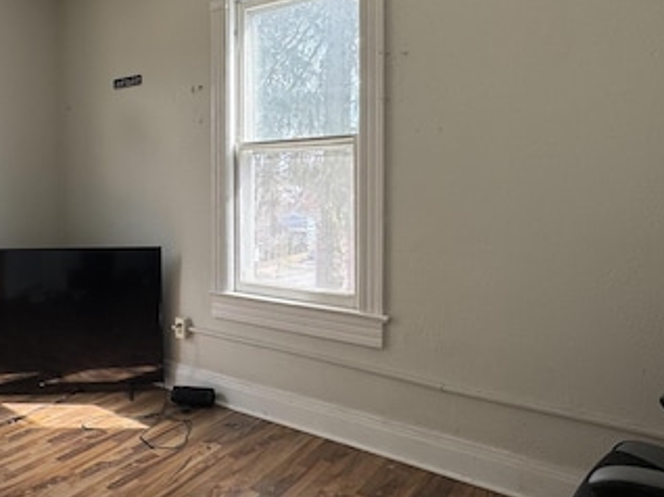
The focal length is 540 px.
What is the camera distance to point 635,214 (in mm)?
2012

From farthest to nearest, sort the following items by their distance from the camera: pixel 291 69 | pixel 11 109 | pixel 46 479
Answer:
pixel 11 109 > pixel 291 69 > pixel 46 479

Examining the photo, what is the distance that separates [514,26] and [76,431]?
108 inches

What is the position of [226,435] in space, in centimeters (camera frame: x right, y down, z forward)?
(-54, 91, 272)

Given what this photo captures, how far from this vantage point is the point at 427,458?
2496 millimetres

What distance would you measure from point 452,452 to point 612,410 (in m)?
0.65

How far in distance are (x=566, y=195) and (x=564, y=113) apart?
0.30 m

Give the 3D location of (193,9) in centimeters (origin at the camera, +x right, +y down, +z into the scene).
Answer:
(-82, -139, 295)

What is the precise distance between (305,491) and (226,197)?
4.96 feet

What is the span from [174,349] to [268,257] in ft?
2.91

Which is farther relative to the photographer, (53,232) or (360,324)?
(53,232)

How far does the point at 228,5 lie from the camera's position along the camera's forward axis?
9.21ft

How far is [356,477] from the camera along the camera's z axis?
2.41 meters

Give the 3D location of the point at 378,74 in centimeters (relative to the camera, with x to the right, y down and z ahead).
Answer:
(20, -80, 240)

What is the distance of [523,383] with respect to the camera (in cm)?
227

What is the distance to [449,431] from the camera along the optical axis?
96.2 inches

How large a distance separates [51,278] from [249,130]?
1.44 meters

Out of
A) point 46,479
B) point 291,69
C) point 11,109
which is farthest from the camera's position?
point 11,109

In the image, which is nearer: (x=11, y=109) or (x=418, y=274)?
(x=418, y=274)

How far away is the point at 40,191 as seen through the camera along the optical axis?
3576 millimetres

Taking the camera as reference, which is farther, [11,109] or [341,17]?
[11,109]

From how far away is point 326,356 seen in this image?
2.71m

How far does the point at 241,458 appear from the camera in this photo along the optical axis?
2.51m
